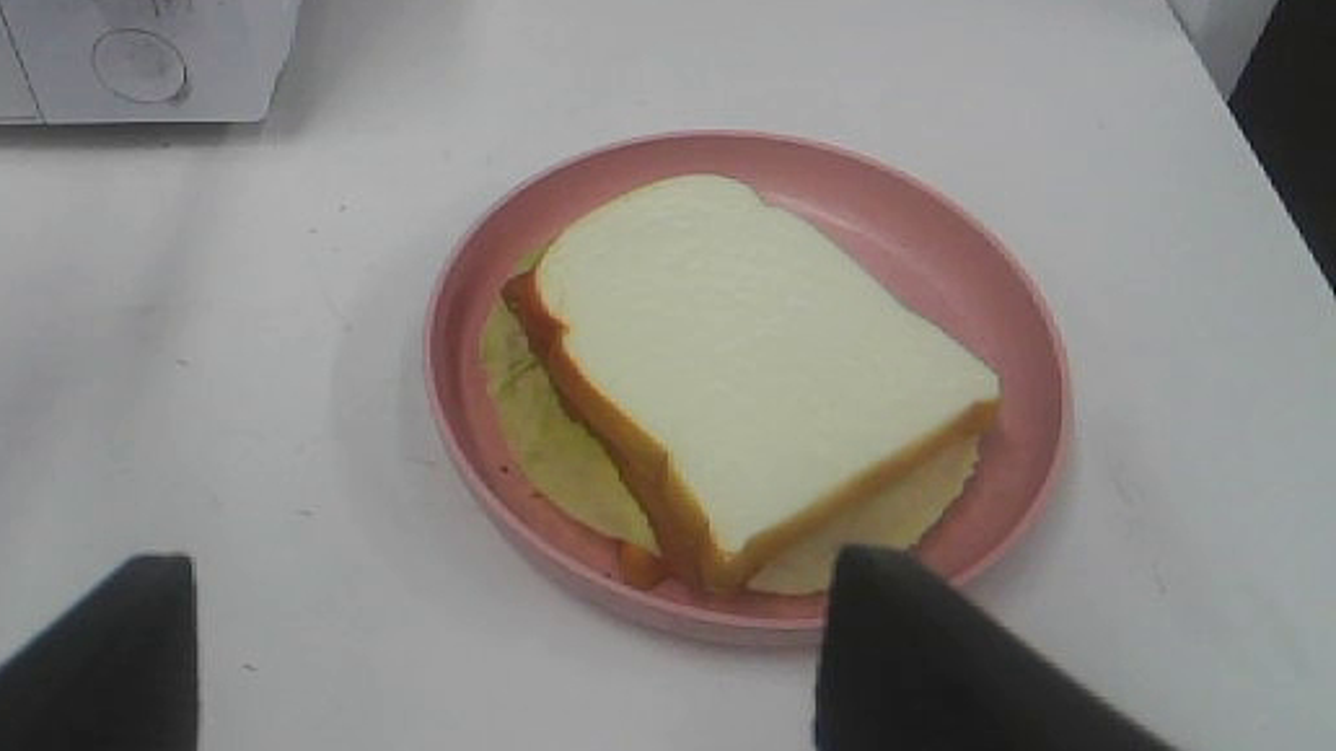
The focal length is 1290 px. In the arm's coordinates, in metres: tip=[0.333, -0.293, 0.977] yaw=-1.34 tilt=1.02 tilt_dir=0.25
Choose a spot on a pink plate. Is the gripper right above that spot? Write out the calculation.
Pink plate: at (469, 291)
Spot straight below the gripper: below the picture
Offset right in the picture ≈ -0.012 m
Offset up in the picture ≈ 0.231 m
Picture right, in the arm's axes = (cos(yaw), sin(yaw)) = (cos(-1.34), sin(-1.34)) = (0.229, -0.973)
Picture up, in the arm's axes = (-sin(yaw), cos(yaw)) = (0.973, 0.229)
Move = offset right × picture right + offset up × picture up = -0.012 × (0.229, -0.973) + 0.231 × (0.973, 0.229) = (0.222, 0.065) m
New position = tip + move = (0.333, -0.293) + (0.222, 0.065) = (0.555, -0.228) m
Distance to move = √(0.222² + 0.065²) = 0.231 m
Lined up (within 0.02 m)? 0.231 ≥ 0.02, so no
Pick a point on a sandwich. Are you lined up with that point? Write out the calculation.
Sandwich: at (754, 371)
Spot straight below the gripper: below the picture
Offset right in the picture ≈ 0.076 m
Offset up in the picture ≈ 0.175 m
Picture right, in the arm's axes = (cos(yaw), sin(yaw)) = (cos(-1.34), sin(-1.34)) = (0.229, -0.973)
Picture up, in the arm's axes = (-sin(yaw), cos(yaw)) = (0.973, 0.229)
Move = offset right × picture right + offset up × picture up = 0.076 × (0.229, -0.973) + 0.175 × (0.973, 0.229) = (0.188, -0.034) m
New position = tip + move = (0.333, -0.293) + (0.188, -0.034) = (0.521, -0.327) m
Distance to move = √(0.188² + (-0.034)²) = 0.191 m
Lined up (within 0.02 m)? 0.191 ≥ 0.02, so no
